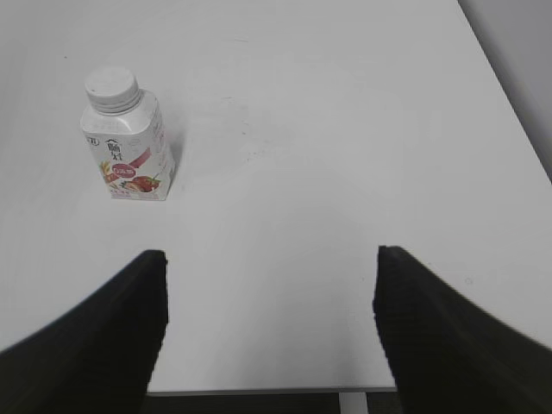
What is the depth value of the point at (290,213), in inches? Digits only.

16.2

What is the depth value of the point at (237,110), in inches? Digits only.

19.5

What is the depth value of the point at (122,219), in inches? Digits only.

15.9

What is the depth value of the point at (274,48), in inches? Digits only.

22.3

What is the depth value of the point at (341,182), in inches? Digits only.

17.2

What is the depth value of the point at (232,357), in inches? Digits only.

13.0

